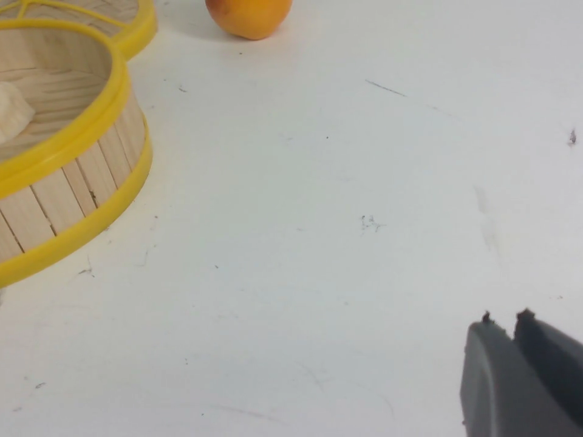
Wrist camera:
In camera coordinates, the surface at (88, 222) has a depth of 32.1 cm.
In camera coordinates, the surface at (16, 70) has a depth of 42.9 cm.
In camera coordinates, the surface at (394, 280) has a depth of 28.3 cm.
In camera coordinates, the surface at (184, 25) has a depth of 54.5 cm.
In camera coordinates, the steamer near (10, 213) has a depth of 28.4 cm.
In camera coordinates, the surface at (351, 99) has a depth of 41.8 cm.
